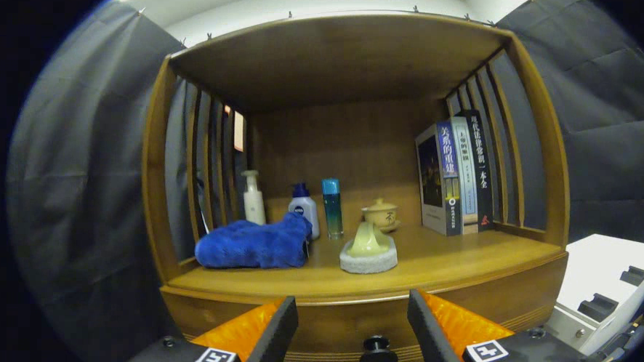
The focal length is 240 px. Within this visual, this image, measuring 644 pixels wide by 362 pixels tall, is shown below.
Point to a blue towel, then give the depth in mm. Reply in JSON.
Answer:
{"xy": [256, 243], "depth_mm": 315}

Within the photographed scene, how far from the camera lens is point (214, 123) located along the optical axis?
463 mm

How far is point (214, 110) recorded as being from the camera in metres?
0.467

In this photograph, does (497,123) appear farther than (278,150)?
No

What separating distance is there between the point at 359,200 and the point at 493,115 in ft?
1.300

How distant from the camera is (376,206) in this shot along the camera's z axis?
51.6cm

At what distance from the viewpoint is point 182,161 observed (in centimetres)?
110.0

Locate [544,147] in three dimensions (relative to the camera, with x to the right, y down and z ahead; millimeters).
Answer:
(312, -68, 225)

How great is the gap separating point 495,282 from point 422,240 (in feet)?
0.678

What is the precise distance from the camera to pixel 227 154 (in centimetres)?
51.6

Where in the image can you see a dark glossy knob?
[378, 352]

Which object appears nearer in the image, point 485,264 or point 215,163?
point 485,264

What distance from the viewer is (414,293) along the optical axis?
0.128m

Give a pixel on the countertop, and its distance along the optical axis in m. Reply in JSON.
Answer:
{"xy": [460, 262], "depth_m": 0.253}

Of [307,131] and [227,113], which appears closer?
[227,113]

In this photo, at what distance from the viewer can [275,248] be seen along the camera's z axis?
314mm

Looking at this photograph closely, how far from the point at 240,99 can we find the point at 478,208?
589mm

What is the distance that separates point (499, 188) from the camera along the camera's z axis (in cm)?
36.3

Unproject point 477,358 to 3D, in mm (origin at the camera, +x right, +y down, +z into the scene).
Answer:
(52, 70, 45)

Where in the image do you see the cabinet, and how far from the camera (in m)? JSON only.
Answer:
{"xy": [351, 62], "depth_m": 0.397}

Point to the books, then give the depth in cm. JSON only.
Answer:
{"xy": [453, 175], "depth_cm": 40.1}

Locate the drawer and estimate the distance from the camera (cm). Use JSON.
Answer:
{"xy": [344, 335], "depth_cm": 20.8}

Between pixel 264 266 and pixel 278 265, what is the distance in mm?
21
